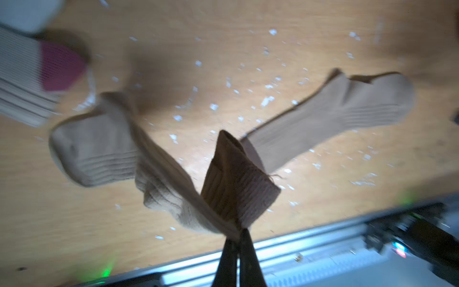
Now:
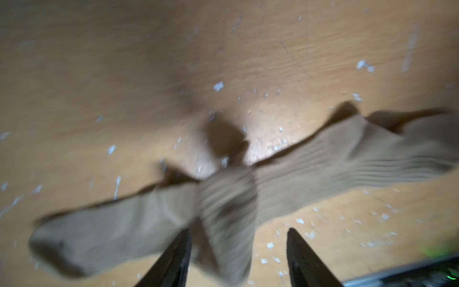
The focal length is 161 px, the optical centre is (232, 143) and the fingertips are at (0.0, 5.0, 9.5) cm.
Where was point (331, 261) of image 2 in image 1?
[330, 196]
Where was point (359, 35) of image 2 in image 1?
[352, 16]
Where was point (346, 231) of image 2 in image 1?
[341, 166]
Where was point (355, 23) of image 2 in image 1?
[349, 9]
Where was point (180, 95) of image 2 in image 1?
[250, 33]
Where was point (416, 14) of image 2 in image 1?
[380, 10]
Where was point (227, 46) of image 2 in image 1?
[282, 8]
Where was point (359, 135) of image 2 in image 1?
[348, 85]
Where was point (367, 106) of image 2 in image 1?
[350, 71]
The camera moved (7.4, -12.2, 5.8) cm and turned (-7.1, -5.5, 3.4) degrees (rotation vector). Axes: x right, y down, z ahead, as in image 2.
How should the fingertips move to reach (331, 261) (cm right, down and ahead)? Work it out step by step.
Same point in image 1: (330, 196)
Lens distortion: small
With the camera's turn undone = (330, 196) rotated by (7.1, 5.5, -3.4) degrees = (352, 171)
Parallax in y = 171 - 261 = -90 px
Pixels from centre = 171 - 143 = 28 px
Depth = (focal length * move down - pixels from centre * move ahead) / parallax = (161 * (-12.2) - 28 * 5.8) / (-90) = (-1964.2 - 162.4) / (-90) = -2126.6 / (-90) = 23.6 cm
Right of the camera: about 14.6 cm
Down from the camera: about 16.2 cm
From the fingertips = (right, down, depth) - fingertips = (14.6, 16.2, 23.6) - (0.0, 5.0, 9.5) = (14.6, 11.2, 14.1) cm
Between the fingers? no
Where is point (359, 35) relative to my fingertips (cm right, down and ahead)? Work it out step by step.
Same point in image 1: (352, 16)
Lens distortion: small, but non-square pixels can throw off triangulation
Estimated depth: about 12.5 cm
Right of the camera: about 9.9 cm
Down from the camera: about -7.9 cm
From the fingertips = (right, down, depth) - fingertips = (9.9, -7.9, 12.5) - (0.0, 5.0, 9.5) = (9.9, -12.9, 3.0) cm
Between the fingers? no
